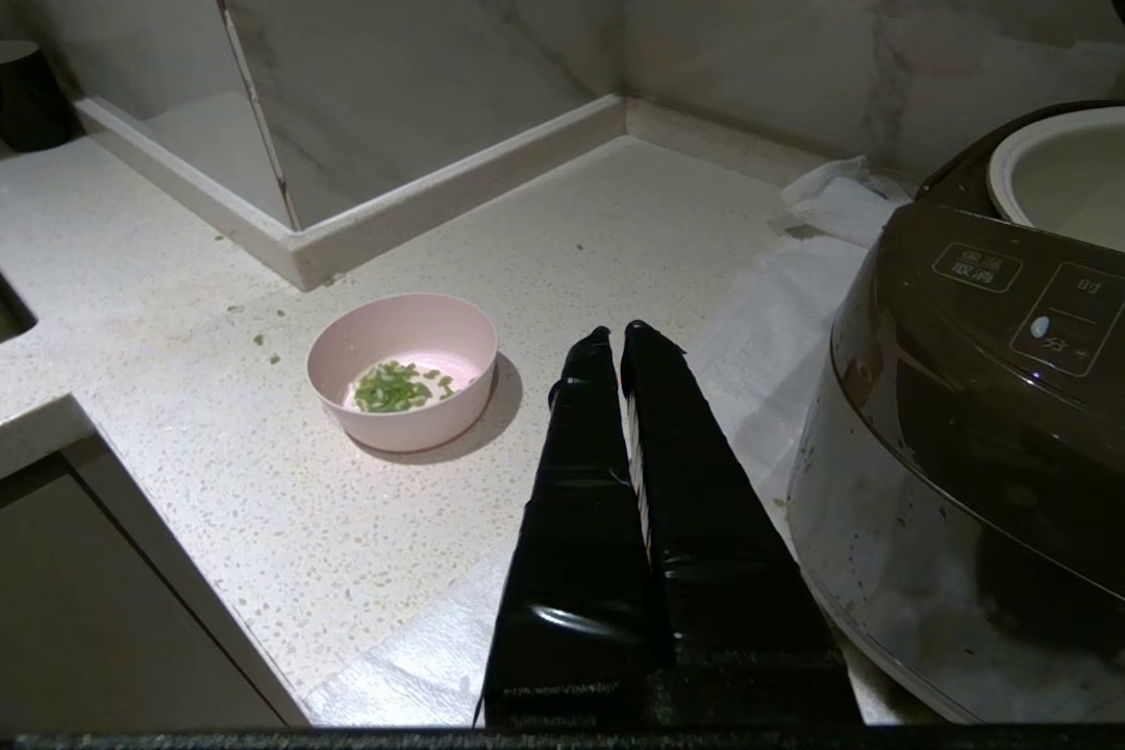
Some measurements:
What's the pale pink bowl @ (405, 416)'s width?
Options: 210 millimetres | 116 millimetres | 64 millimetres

116 millimetres

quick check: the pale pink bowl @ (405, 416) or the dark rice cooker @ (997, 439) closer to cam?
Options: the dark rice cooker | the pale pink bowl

the dark rice cooker

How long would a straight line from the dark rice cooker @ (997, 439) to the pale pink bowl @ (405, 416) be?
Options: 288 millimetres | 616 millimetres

288 millimetres

